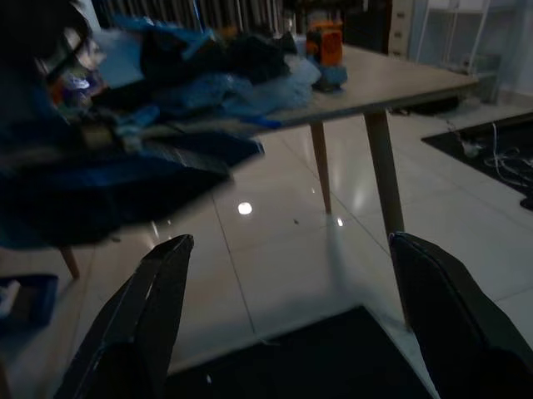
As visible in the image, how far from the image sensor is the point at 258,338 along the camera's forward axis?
1.019m

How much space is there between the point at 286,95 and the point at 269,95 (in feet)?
0.102

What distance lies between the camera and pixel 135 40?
650 millimetres

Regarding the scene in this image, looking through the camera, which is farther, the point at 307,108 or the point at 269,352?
the point at 269,352

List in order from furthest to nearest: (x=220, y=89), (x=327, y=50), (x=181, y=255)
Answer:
1. (x=327, y=50)
2. (x=220, y=89)
3. (x=181, y=255)

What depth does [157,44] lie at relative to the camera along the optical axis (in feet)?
2.109

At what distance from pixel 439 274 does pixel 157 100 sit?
591 millimetres

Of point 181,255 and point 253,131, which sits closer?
point 181,255

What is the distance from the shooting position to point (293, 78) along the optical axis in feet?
1.941

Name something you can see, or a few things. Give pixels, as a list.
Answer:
- cluttered light wooden bench (392, 78)
- glossy pale tiled floor (275, 250)

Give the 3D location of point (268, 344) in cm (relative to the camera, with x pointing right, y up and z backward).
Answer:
(-0.1, -43.6, -99.3)

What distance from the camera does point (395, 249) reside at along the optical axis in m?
0.106

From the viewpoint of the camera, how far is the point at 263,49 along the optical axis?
1.746ft

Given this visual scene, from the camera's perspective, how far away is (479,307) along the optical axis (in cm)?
7.3

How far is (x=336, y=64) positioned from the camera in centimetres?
86.0

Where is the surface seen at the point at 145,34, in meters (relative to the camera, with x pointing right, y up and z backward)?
(-0.230, 0.303, -0.631)

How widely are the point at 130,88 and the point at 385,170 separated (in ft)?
1.848
